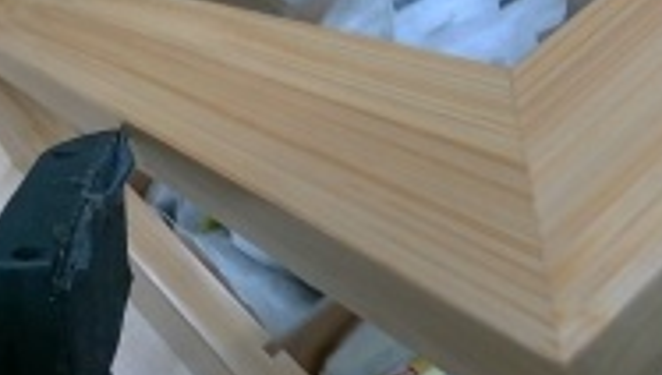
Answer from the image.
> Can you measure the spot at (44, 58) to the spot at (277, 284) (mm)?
Measured point to point, the spot at (44, 58) and the spot at (277, 284) are 85 mm apart.
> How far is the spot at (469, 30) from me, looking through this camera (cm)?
Measured from the camera, the spot at (469, 30) is 21.9 cm away.
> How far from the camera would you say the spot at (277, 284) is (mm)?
The spot at (277, 284) appears at a camera distance of 207 mm.
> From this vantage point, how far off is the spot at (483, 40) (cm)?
The distance between the lens and the spot at (483, 40) is 21.8 cm.
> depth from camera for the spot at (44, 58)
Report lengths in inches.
The camera is separated from the spot at (44, 58) by 6.5 in.
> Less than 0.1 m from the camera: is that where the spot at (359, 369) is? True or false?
False
